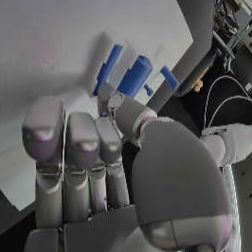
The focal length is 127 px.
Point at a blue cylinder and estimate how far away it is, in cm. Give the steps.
Location: (133, 76)
Endpoints: (127, 71), (144, 82)
Span in the image = √((144 - 127)² + (82 - 71)²) = 20 px
Physical span ≈ 2.3 cm
Distance from the camera = focal length · physical span / span in the image = 127 · 2.3 / 20 = 14.6 cm
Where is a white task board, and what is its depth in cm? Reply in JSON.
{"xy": [37, 11], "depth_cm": 4.9}
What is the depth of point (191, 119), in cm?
287.8
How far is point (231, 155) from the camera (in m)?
0.327
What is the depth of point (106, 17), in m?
0.087
